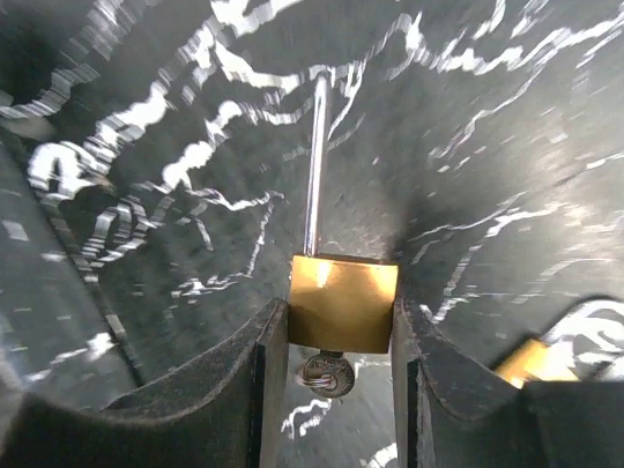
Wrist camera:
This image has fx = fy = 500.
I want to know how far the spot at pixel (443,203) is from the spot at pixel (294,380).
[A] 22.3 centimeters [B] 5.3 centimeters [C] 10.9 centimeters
[C]
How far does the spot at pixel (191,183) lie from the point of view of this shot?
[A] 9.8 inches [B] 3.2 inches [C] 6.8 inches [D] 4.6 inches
[A]
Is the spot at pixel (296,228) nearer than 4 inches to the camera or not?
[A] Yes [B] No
[B]
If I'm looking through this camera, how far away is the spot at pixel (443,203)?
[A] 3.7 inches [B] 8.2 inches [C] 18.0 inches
[B]
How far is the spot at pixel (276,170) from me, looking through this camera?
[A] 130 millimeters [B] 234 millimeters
[B]
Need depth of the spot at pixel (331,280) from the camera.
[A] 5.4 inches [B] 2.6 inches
[A]
